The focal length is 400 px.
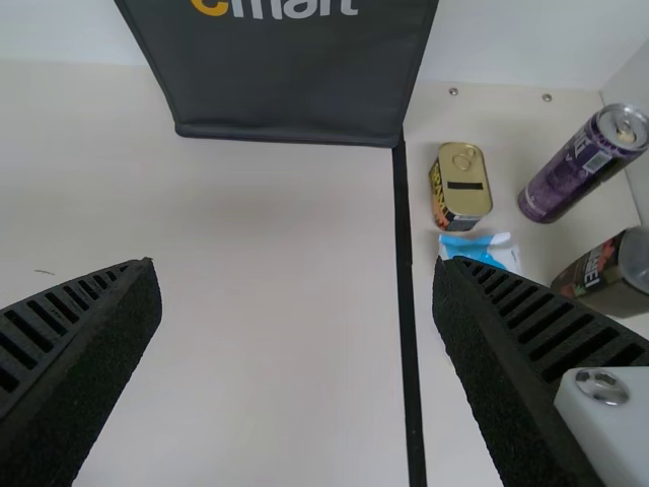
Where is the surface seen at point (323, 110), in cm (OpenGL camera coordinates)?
(-0.2, 16.2, -48.4)

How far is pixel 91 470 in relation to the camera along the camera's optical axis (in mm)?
371

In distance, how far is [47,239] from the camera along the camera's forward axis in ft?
1.510

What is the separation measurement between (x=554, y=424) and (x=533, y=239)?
0.487 meters

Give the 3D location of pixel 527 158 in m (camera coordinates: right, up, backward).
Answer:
(0.277, 0.115, -0.541)

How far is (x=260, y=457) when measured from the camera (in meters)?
0.383

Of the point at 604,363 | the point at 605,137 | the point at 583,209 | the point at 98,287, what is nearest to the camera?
the point at 604,363

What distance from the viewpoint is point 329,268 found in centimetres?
46.4

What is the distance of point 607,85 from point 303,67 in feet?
1.547

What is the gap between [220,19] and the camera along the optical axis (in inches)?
14.43

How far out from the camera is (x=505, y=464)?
0.071 metres

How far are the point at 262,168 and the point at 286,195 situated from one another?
50mm

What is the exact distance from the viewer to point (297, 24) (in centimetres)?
37.1

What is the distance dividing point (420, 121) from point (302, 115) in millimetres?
173

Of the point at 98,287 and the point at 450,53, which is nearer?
the point at 98,287

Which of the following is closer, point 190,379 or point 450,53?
point 190,379

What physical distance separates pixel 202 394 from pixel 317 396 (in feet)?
0.386

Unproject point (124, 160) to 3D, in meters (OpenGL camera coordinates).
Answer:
(-0.258, 0.105, -0.508)

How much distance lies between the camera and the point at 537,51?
0.538 metres

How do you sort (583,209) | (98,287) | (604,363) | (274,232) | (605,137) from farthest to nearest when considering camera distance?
(583,209)
(274,232)
(605,137)
(98,287)
(604,363)

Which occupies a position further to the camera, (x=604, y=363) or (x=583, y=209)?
(x=583, y=209)

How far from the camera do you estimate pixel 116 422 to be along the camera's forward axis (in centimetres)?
38.8

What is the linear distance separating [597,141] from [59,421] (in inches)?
17.71
